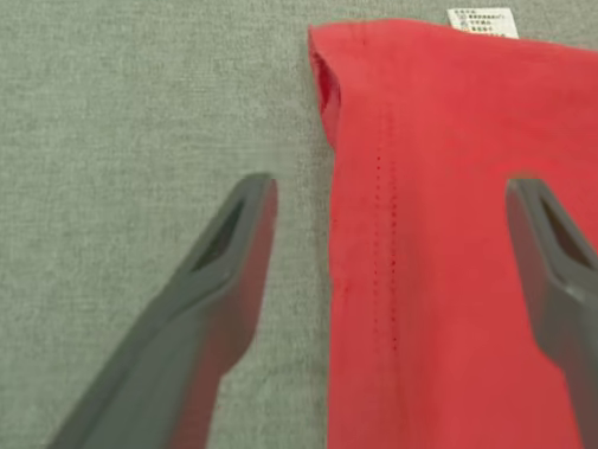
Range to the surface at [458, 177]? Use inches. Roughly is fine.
7
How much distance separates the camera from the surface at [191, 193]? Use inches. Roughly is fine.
7
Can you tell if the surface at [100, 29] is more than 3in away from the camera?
yes
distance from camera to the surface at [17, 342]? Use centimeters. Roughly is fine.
15
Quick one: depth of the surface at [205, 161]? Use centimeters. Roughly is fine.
17
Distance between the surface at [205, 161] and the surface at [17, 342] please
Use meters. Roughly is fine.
0.07
